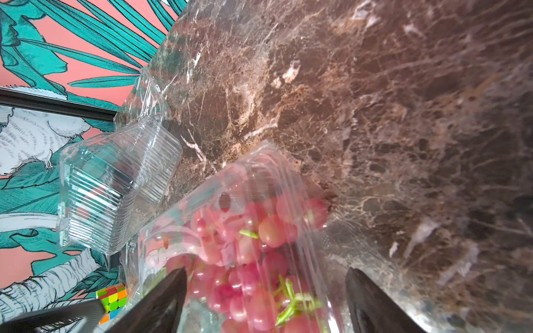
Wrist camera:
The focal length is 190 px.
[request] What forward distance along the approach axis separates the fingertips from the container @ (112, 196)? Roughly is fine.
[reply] ~10 centimeters
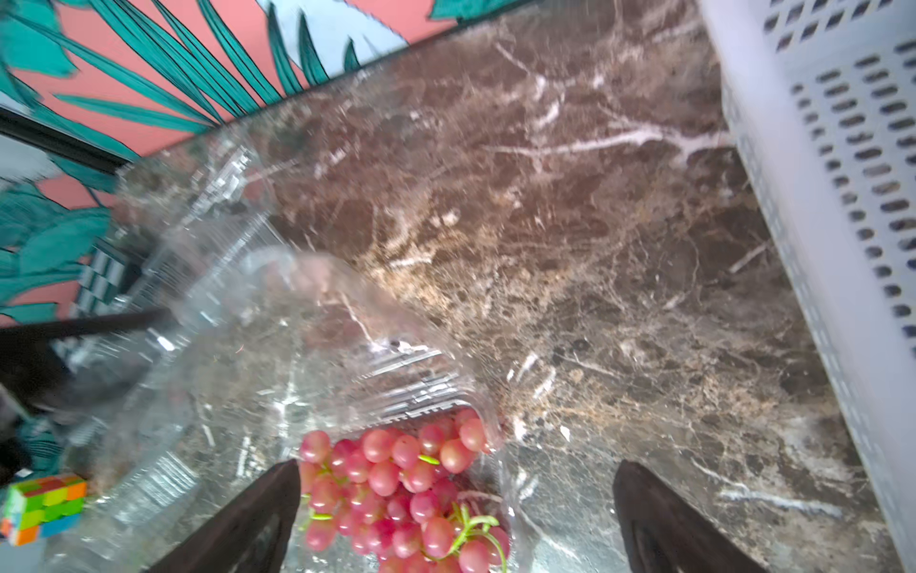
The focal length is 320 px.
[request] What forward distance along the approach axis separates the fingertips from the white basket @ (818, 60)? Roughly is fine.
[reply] ~15 centimeters
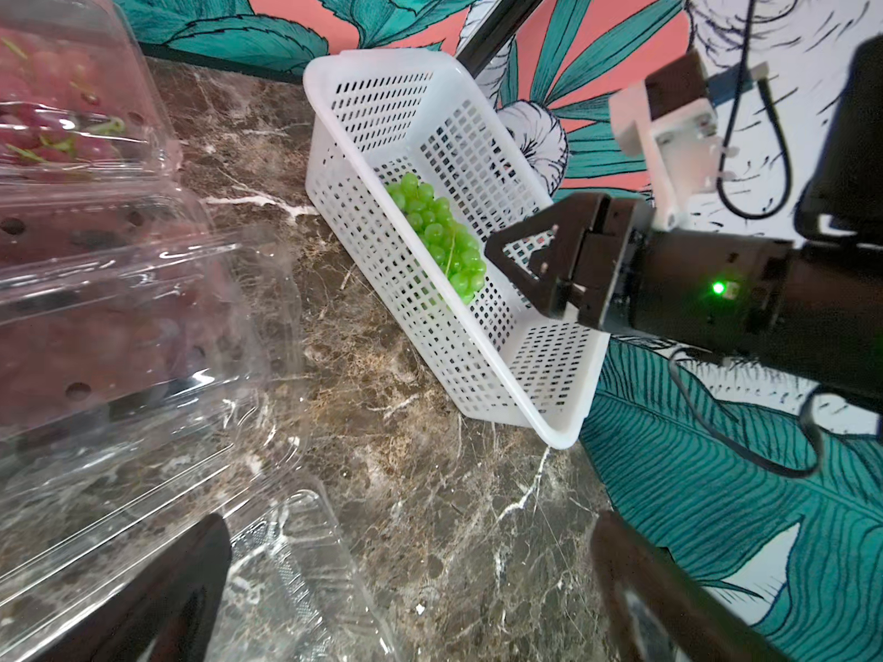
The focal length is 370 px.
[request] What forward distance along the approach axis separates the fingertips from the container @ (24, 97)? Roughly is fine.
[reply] ~17 centimeters
